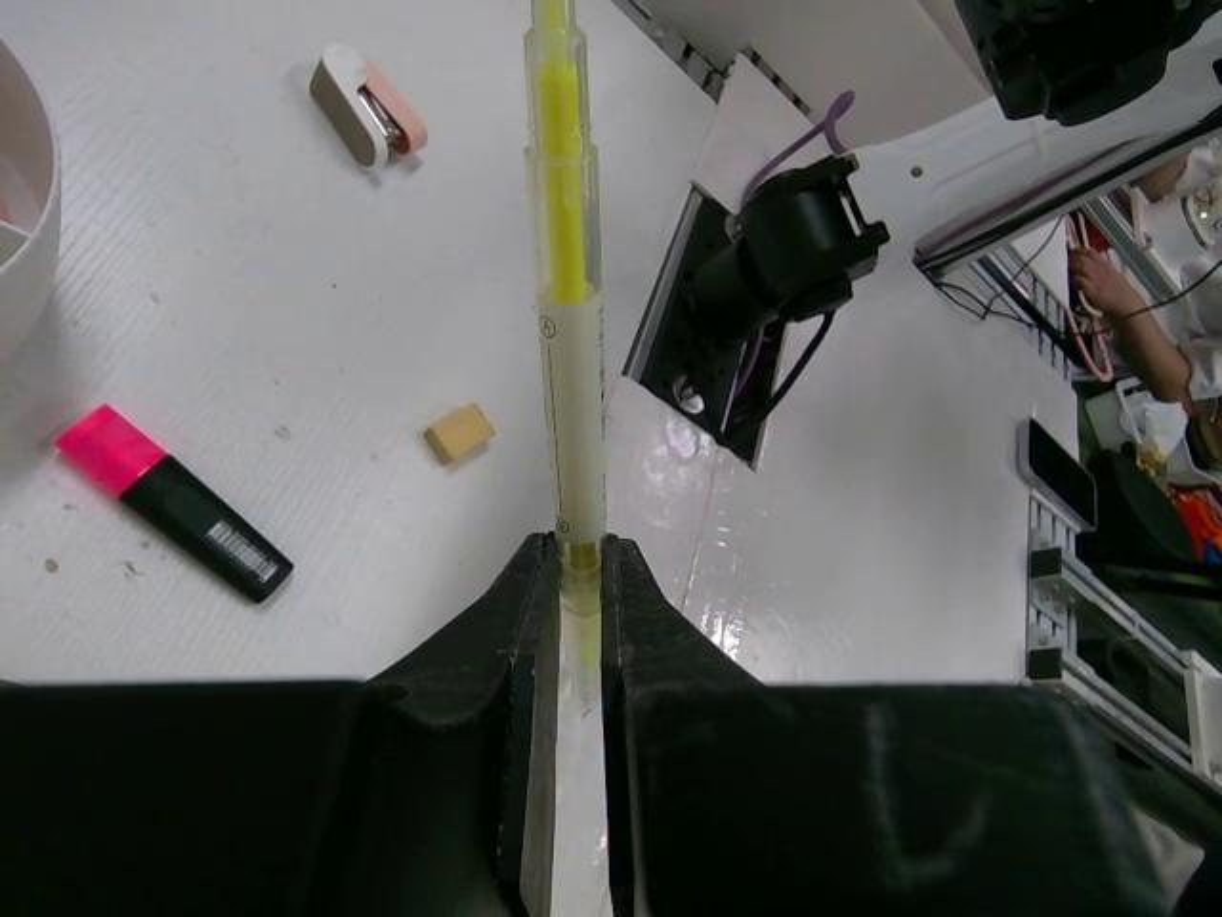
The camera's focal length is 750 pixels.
which one closer to camera, the pink-capped highlighter near [125, 463] or the tan eraser? Format: JSON
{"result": "pink-capped highlighter"}
Give an estimate of the overall length of the pink-capped highlighter near [125, 463]. Answer in centimeters. A rough figure will do. Format: JSON
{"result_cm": 10}
